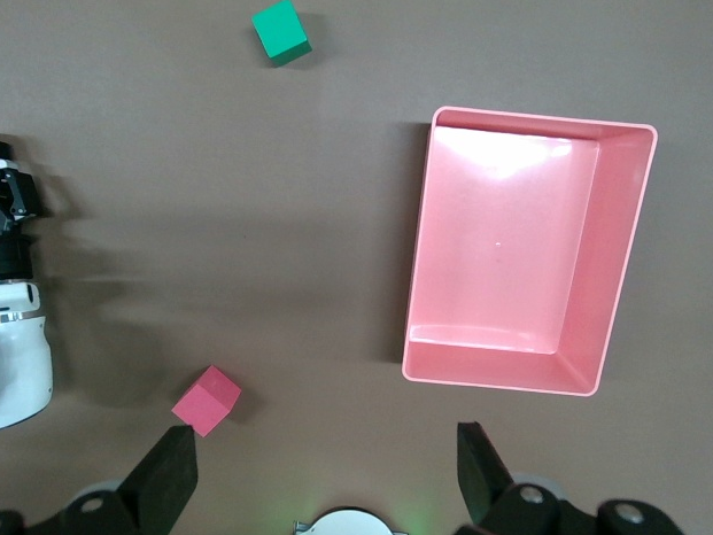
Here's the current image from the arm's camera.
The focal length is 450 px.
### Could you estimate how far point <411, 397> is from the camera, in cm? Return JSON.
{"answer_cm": 66.2}

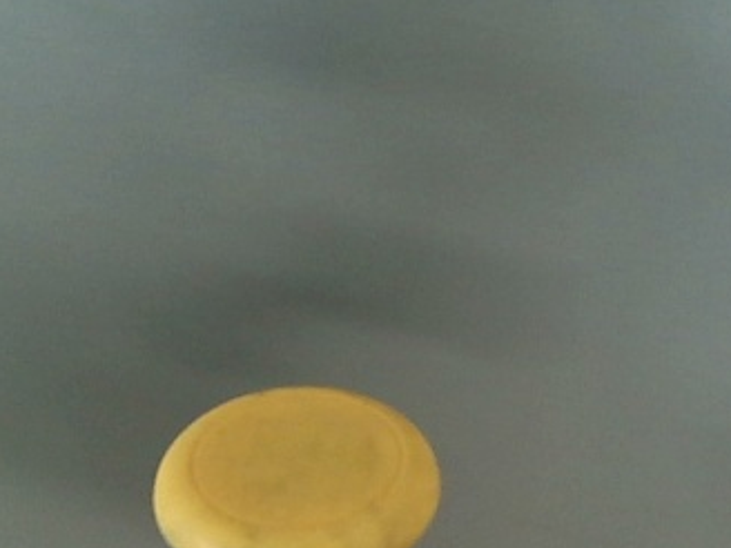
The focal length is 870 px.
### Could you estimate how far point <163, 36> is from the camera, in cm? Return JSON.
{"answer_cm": 31.0}

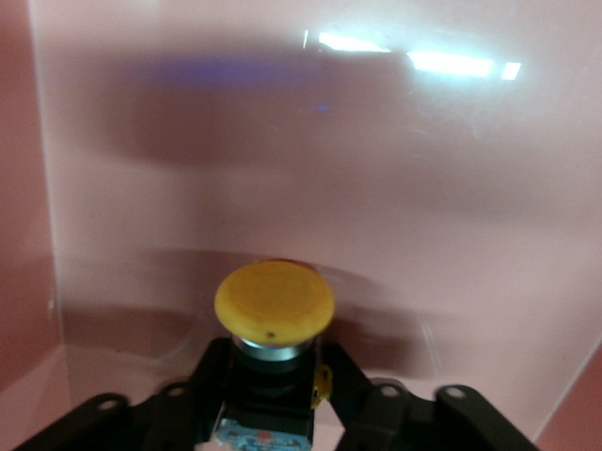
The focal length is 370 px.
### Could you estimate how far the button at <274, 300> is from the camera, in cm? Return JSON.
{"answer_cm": 12.1}

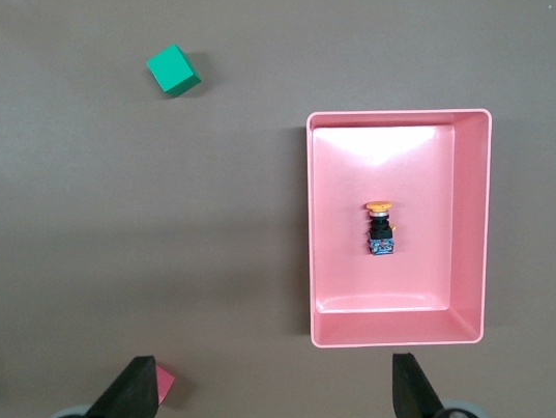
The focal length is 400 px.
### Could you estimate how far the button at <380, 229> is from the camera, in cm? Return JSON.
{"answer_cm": 59.5}

